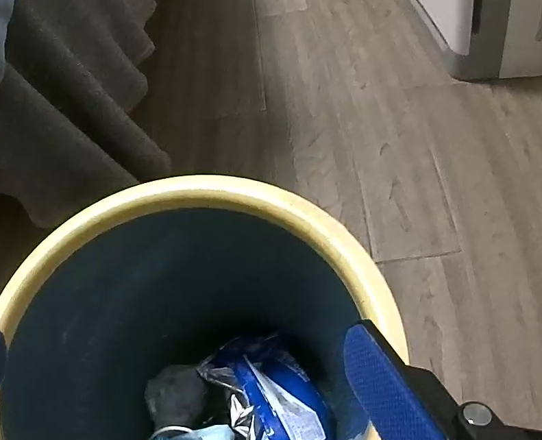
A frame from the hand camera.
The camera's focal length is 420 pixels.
So how far away from us is the blue wrapper near [284, 412] in this picture? Answer: 347 millimetres, roughly.
So how far away from us is the spot at [161, 243] in this picture? Answer: 295 millimetres, roughly.
So how far away from us is the spot at [260, 242] in this picture? Answer: 282 millimetres, roughly.
So how far away from us is the spot at [419, 438] in this picture? Answer: 76 millimetres, roughly.
So how far away from us is the spot at [386, 352] in this picture? Answer: 98 millimetres, roughly.
So how far away from us is the spot at [305, 27] in this picture? Answer: 808 millimetres, roughly.
I'd like to know the distance between the spot at [161, 243] and the blue wrapper near [284, 412]. Answer: Somewhere around 188 millimetres.
Range to the spot at [53, 406]? Answer: 264 millimetres.
